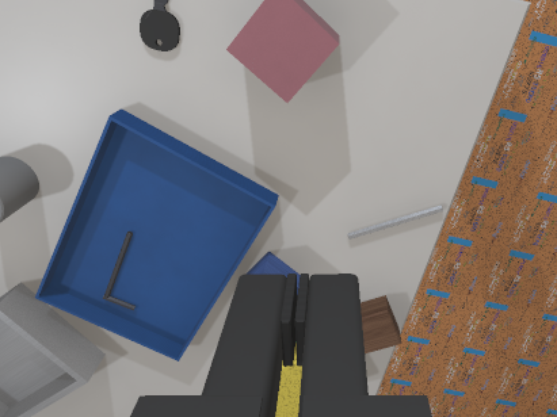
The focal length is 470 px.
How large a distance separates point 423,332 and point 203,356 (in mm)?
1219

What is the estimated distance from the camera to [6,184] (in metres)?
0.33

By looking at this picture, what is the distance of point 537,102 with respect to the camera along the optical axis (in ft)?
3.71

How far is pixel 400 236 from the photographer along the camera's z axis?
0.35 m

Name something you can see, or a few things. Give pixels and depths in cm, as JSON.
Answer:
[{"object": "hex key", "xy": [115, 274], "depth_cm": 38.7}, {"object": "block", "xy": [283, 42], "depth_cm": 25.8}, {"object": "tray", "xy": [166, 238], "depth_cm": 37.1}]

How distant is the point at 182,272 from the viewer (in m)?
0.38

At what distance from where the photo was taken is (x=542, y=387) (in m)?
1.53

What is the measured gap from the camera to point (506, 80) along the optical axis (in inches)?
44.03

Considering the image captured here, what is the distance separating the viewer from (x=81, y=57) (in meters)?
0.32

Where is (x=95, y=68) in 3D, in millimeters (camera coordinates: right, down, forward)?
(-118, -92, 323)

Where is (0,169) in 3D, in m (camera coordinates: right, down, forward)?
(-0.185, -0.026, 0.340)

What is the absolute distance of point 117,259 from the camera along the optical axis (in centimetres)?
38.5
